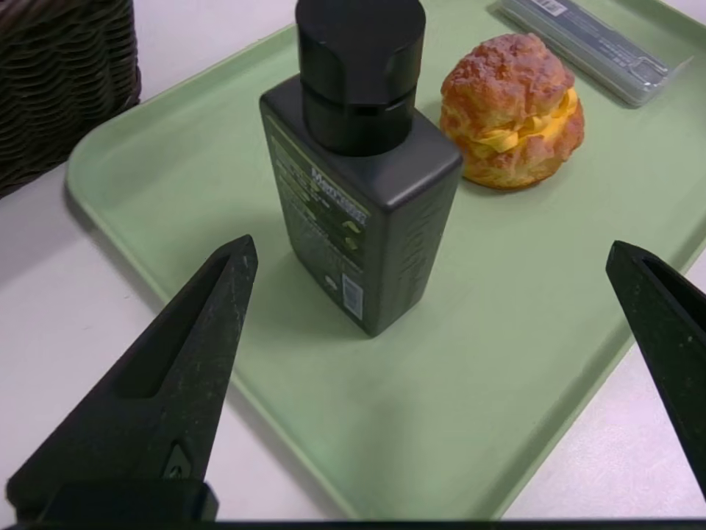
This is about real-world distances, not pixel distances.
### Please give distance of point (414, 509) from point (101, 461).
0.148 m

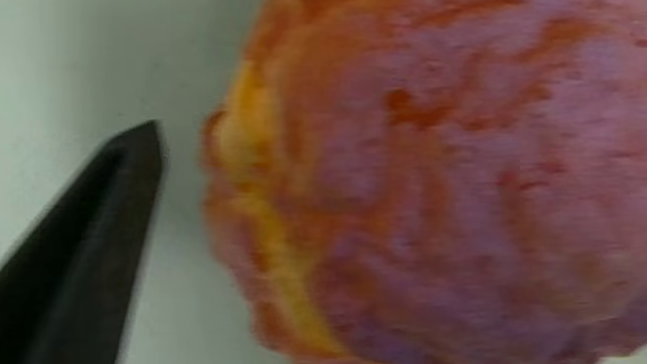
### Please give distance of point (88, 356) from point (586, 144).
0.066 m

